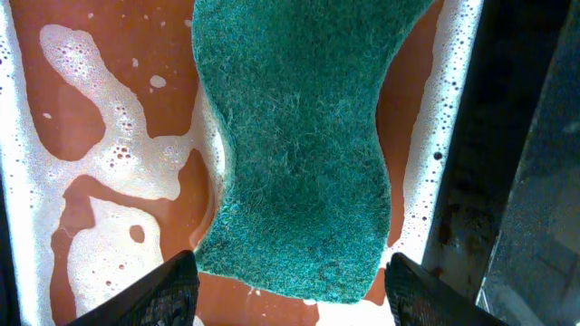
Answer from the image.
Query: How far away does the green sponge located at (290, 146) sit from the point where this was shot? [centimetres] Just the number.
Result: 9.7
Query: How far into the scene is the spot at pixel (195, 228), counting from the camera? [centimetres] Just the number.
Result: 12.1
Query: For this image, determine the depth of the spot at pixel (320, 70). [centimetres] Just the number.
Result: 9.1
Query: Is the spot at pixel (302, 295) less than 6 cm from the camera?
Result: nope
Query: I want to know how far the spot at pixel (357, 262) is from the camera. [centimetres] Just the number.
Result: 10.4
Query: Give the depth of the spot at pixel (20, 128) relative to the camera. [centimetres] Just the number.
Result: 11.0
